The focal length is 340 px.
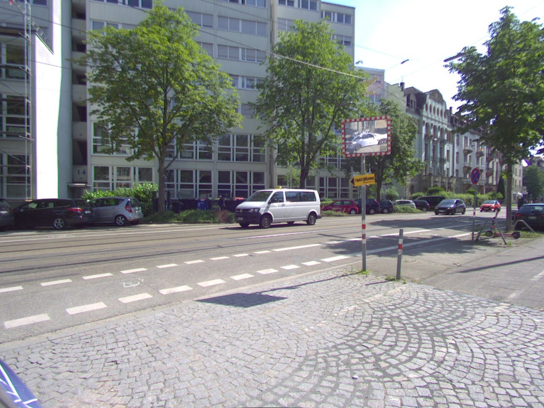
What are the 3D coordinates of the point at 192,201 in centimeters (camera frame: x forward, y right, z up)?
(2735, -640, 21)

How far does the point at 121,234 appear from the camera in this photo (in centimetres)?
1525

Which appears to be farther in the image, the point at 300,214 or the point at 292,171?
the point at 292,171

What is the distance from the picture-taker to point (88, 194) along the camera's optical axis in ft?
96.0

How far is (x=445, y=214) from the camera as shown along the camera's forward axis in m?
33.3

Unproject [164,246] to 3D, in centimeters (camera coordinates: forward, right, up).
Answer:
(1092, -347, -133)

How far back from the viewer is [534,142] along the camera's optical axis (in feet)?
45.1

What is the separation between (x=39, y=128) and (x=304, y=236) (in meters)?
19.8

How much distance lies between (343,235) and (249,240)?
4.39m

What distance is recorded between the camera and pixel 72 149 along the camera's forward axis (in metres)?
31.6

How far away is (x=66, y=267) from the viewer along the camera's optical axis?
755 centimetres

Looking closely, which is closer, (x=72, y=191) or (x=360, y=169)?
(x=72, y=191)

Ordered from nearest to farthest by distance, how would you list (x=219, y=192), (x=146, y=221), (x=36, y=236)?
(x=36, y=236) < (x=146, y=221) < (x=219, y=192)

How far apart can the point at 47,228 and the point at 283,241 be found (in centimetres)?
1169

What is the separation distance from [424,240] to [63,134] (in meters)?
27.7

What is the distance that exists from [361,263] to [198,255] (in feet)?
13.9

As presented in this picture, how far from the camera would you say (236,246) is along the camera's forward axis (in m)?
10.9

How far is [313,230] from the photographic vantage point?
655 inches

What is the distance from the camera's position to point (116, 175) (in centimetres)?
3003

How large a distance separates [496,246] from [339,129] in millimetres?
8442

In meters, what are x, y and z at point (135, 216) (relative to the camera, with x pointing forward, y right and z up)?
(18.64, -7.51, -0.67)

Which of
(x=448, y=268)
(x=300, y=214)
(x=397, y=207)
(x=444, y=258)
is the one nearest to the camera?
(x=448, y=268)
